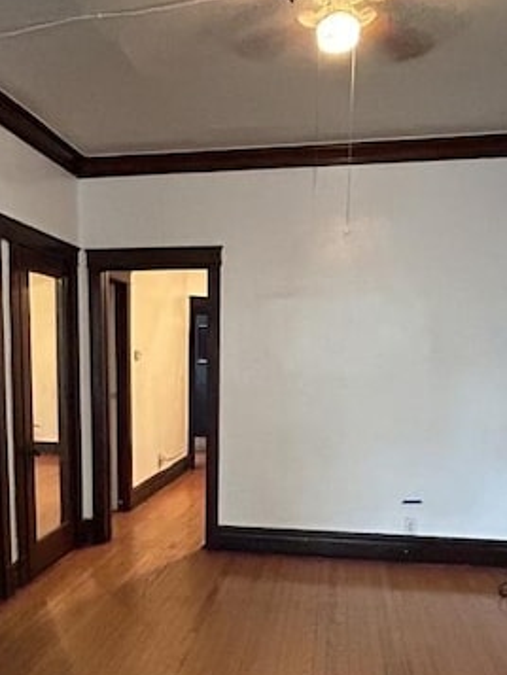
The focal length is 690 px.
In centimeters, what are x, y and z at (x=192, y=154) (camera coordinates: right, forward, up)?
(-41, 465, 113)

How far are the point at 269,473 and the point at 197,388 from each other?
14.5 ft

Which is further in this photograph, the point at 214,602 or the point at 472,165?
the point at 472,165

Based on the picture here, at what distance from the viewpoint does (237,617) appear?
335cm

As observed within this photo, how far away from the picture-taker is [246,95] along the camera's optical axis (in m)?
3.66

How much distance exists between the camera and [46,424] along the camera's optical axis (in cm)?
460

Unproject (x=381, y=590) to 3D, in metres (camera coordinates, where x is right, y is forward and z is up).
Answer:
(0.72, 3.78, -1.45)

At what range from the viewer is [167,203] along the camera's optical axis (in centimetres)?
471

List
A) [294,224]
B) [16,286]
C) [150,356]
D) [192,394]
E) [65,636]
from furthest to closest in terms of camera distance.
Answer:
[192,394] > [150,356] > [294,224] > [16,286] > [65,636]

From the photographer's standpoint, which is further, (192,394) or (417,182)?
(192,394)

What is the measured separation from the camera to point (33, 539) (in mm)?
3898

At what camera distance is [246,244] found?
462 cm

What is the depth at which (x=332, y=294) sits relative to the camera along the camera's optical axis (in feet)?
14.8

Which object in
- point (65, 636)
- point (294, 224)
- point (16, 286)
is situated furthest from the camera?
point (294, 224)

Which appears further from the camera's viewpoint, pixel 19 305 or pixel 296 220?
pixel 296 220

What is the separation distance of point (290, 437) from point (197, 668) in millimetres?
1962

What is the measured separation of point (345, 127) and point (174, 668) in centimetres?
308

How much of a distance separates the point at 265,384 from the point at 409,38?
86.0 inches

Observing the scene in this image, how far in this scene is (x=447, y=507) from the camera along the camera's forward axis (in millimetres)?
4348

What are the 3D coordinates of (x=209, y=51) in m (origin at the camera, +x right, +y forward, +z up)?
(-0.20, 3.14, 1.17)

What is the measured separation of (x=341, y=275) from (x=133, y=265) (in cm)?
138

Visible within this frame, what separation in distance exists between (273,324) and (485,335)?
1304 millimetres

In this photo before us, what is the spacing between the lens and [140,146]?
452 centimetres
